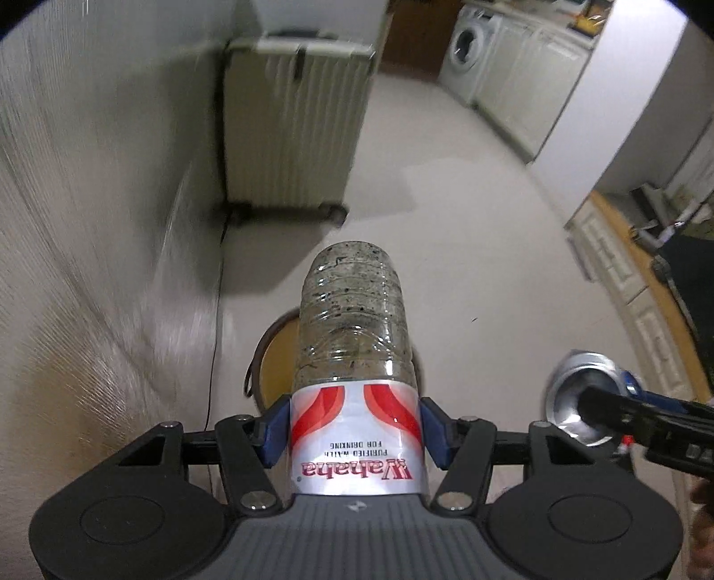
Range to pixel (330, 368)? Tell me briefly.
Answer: Approximately 0.118 m.
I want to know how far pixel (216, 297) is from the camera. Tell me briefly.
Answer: Somewhere near 0.754 m.
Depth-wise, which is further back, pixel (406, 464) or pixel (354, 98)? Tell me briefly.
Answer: Farther: pixel (354, 98)
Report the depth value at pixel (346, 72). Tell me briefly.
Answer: Pixel (346, 72) sits about 0.600 m away.
